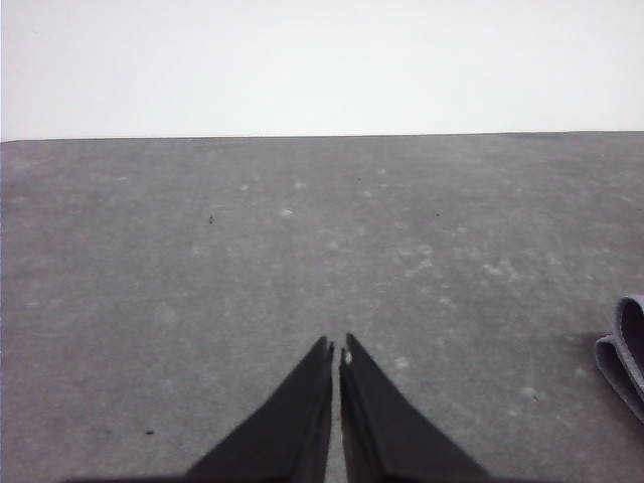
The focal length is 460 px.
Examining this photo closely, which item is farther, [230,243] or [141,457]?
[230,243]

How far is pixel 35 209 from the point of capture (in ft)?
1.56

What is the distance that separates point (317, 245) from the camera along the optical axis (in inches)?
16.84

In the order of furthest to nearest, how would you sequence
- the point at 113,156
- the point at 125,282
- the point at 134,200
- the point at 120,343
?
the point at 113,156, the point at 134,200, the point at 125,282, the point at 120,343

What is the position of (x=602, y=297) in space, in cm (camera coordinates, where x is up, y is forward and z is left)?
(-4.5, 36.3, -21.1)

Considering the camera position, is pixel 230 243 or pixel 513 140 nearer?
pixel 230 243

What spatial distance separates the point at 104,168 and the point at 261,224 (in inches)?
10.33

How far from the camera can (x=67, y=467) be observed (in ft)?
0.75

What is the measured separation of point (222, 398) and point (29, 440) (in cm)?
10.1

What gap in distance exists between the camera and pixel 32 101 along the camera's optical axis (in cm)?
64.9

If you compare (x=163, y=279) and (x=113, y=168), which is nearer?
(x=163, y=279)

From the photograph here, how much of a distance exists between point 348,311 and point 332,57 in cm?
45.4

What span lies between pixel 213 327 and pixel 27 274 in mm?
177

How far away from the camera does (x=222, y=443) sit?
0.253 feet

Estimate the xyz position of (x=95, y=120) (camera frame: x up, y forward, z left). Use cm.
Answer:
(17.6, 67.0, 34.9)

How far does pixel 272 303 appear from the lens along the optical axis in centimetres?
34.9

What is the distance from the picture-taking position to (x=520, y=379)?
0.940 ft

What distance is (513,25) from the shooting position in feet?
2.21

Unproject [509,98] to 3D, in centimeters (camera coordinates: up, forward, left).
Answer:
(22.5, 72.3, -27.5)

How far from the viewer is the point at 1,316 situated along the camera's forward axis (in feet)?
1.08

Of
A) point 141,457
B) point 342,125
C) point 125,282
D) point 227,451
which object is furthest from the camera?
point 342,125

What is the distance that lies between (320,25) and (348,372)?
2.080 feet

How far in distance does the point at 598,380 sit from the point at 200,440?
24.0 cm
